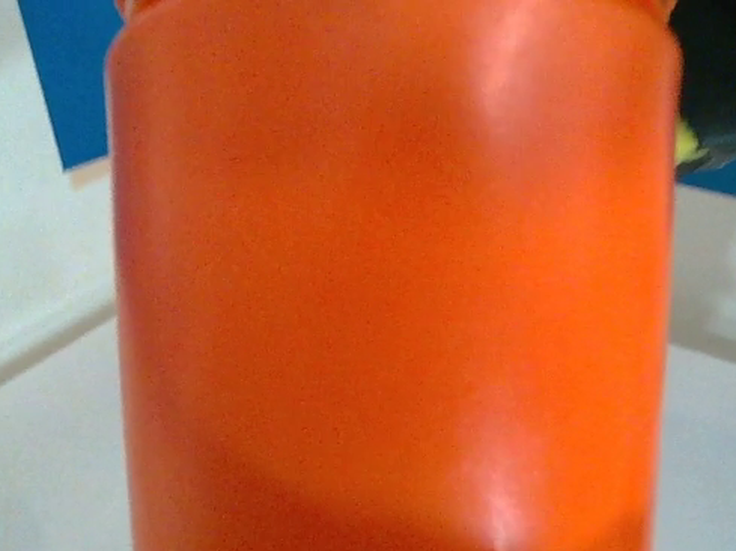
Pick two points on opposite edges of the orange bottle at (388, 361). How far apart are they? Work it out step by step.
Actual size ~ 4.9 cm
Edges: (122, 361), (663, 361)
Size in pixels = 663 - 122 = 541 px
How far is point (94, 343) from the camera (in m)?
0.489
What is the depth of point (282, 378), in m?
0.046
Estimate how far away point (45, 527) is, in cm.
35.1
